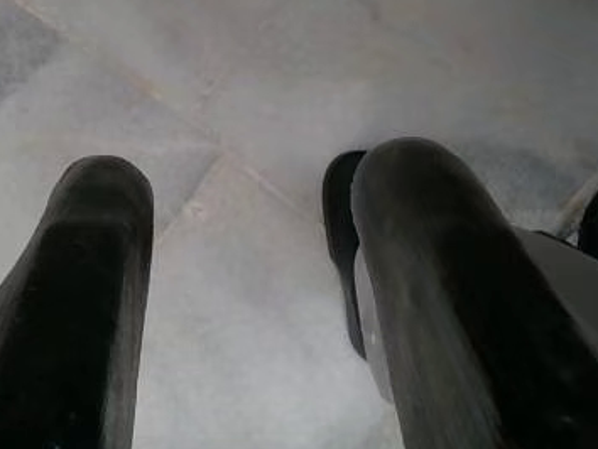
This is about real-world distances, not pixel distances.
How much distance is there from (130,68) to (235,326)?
0.259m

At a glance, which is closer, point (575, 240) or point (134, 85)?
point (134, 85)

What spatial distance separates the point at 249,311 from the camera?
2.142 ft

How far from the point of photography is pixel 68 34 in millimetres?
603

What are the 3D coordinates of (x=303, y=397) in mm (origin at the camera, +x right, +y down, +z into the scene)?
(2, 161, 669)

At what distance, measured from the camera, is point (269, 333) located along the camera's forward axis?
25.89 inches

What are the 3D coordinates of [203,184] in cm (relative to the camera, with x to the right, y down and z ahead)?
(-8.9, -3.7, 63.3)

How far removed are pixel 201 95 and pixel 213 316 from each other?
0.677ft

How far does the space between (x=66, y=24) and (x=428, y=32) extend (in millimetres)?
332

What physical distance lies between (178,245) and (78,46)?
207 millimetres

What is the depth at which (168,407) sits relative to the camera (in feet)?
2.163

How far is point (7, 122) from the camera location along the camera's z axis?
0.609m

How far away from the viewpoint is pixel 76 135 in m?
0.617

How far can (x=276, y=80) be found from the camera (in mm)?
626

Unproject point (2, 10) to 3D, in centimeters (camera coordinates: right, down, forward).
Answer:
(-27.4, -19.7, 59.4)

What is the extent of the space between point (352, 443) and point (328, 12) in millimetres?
402

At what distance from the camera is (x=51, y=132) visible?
614 mm

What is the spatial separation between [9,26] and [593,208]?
563 mm

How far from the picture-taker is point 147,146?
24.54 inches
